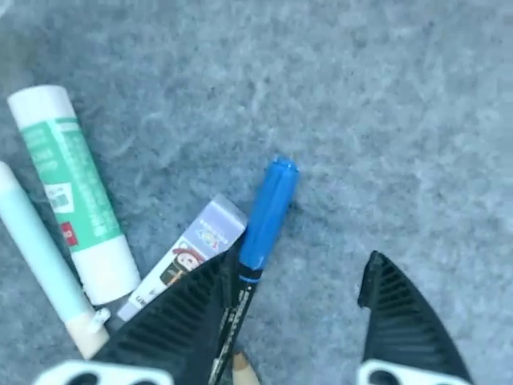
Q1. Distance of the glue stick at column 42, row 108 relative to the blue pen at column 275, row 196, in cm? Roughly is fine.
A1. Approx. 9 centimetres

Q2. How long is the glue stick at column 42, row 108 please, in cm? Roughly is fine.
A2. Approx. 8 centimetres

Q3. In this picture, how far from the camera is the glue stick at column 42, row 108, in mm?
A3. Approx. 128 millimetres

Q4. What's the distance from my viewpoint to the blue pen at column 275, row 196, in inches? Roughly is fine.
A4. Approx. 5 inches

